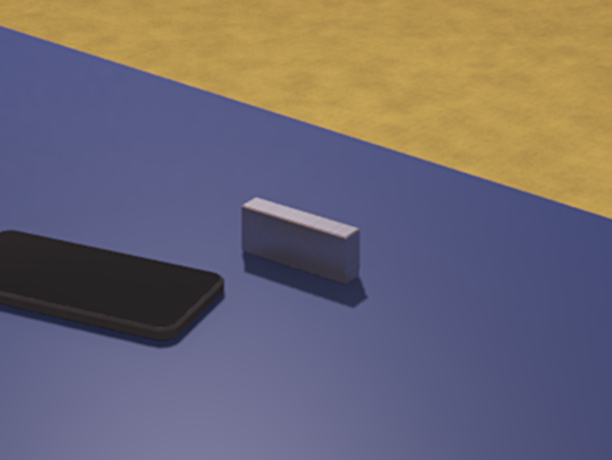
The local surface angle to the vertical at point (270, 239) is 0°.
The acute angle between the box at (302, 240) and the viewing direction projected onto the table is 55°.
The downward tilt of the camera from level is 26°.
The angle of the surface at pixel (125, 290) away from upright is 90°.
